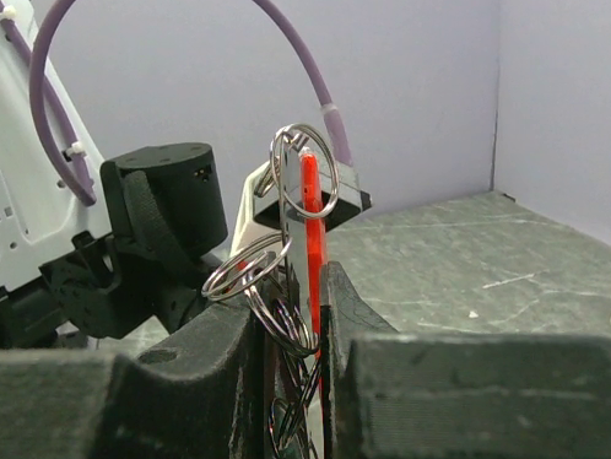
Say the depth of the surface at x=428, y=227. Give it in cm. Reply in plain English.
Somewhere near 80.8 cm.

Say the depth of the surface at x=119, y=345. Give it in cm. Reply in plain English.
Somewhere near 59.1 cm.

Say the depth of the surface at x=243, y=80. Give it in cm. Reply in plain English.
Somewhere near 73.6 cm.

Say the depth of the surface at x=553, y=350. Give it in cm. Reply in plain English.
Somewhere near 3.4 cm.

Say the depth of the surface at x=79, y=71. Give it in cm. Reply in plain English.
Somewhere near 67.0 cm.

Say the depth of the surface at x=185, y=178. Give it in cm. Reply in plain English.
Somewhere near 27.5 cm.

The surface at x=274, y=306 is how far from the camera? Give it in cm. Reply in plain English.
11.8 cm, roughly.

